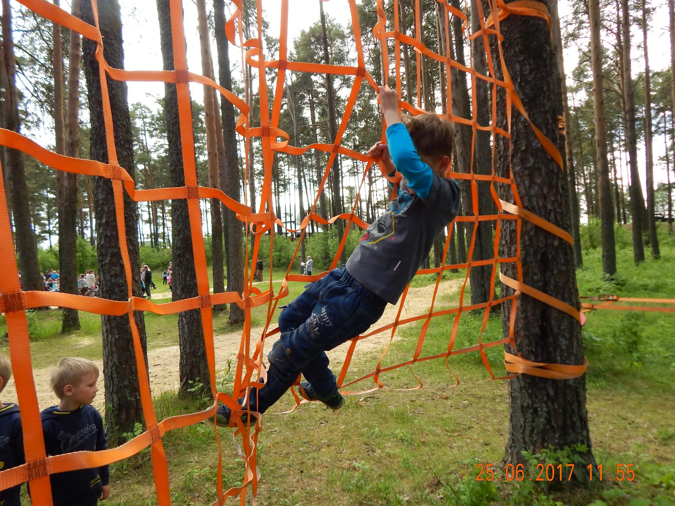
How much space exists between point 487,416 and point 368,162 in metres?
2.60

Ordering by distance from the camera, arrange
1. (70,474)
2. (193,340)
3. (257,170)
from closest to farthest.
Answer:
(70,474) → (193,340) → (257,170)

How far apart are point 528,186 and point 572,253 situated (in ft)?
1.44

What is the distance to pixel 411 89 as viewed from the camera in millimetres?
13263

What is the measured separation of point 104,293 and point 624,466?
11.8 feet

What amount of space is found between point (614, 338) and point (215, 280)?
7.64 m

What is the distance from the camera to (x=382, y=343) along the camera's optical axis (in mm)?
6787

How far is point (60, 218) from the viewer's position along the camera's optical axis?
31.5 feet

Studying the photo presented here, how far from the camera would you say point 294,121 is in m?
23.0

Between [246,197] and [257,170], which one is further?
[257,170]

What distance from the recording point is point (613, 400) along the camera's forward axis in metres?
3.70

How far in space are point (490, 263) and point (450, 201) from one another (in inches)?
31.0

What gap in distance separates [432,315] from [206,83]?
74.3 inches

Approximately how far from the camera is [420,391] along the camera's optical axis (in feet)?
14.3

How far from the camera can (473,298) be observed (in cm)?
730

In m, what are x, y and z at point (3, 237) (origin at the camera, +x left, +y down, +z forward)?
(0.85, -0.04, 1.08)

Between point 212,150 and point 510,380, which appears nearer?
point 510,380

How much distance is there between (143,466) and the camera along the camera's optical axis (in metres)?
3.19

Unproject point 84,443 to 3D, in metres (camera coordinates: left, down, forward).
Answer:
(1.09, 0.82, 1.82)

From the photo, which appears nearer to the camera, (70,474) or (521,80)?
(70,474)

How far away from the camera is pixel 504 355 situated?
94.3 inches

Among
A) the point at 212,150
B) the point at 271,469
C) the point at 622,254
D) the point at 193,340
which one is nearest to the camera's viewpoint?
the point at 271,469

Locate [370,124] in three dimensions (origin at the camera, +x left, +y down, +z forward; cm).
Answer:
(-176, -683, 2279)
